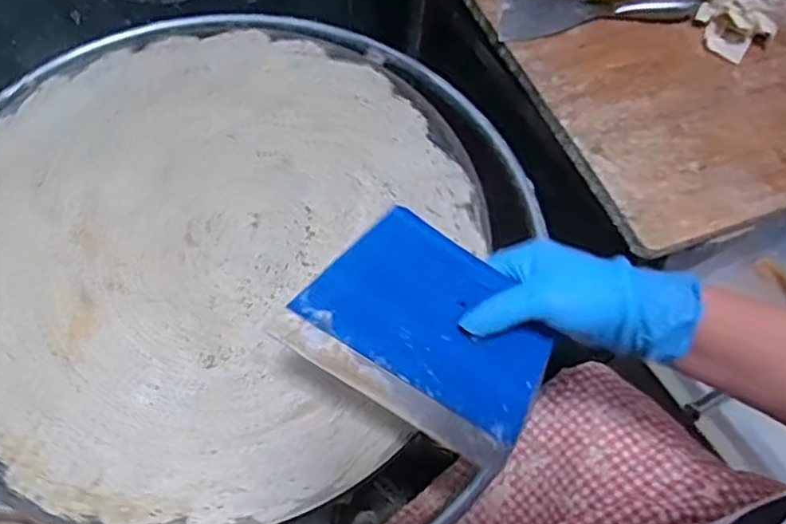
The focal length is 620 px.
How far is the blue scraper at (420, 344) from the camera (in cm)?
43.3
